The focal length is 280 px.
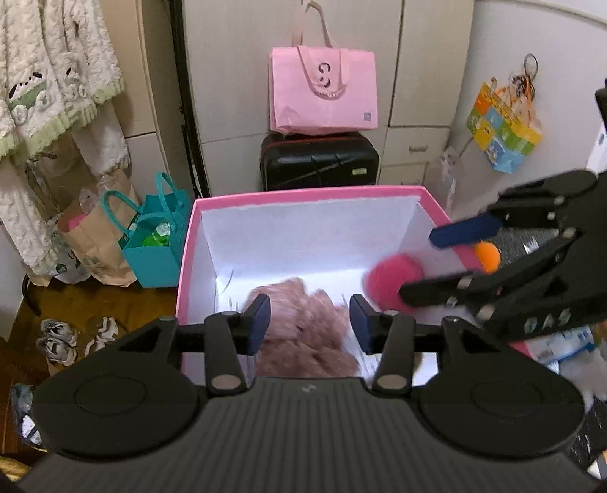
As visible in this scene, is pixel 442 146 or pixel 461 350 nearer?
pixel 461 350

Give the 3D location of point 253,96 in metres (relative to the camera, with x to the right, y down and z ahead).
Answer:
(-0.170, -0.439, 0.811)

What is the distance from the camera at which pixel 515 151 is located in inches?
27.33

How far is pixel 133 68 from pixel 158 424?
1056 millimetres

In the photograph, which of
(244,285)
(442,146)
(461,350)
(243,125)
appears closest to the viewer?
(461,350)

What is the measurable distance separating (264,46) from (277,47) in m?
0.053

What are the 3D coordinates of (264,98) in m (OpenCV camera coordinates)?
(-0.137, -0.436, 0.826)

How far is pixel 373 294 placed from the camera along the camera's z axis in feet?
0.887

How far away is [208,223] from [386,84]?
0.927 metres

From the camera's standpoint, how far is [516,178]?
786mm

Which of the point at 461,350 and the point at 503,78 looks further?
the point at 503,78

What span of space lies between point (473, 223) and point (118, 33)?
106.5 centimetres

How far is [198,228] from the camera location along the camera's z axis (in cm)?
21.3

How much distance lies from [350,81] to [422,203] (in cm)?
65.8

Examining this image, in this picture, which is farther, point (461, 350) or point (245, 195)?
point (245, 195)

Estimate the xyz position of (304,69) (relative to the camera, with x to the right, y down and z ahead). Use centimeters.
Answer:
(-0.9, -47.4, 71.8)

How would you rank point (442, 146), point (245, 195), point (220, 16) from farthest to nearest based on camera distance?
point (442, 146), point (220, 16), point (245, 195)

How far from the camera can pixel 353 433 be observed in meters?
0.045

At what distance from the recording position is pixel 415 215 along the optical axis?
0.846ft

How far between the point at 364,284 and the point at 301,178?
57.2 cm

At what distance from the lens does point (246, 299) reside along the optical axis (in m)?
0.273

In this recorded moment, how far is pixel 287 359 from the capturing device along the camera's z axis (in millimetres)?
188

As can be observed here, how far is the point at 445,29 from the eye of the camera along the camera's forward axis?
761 mm
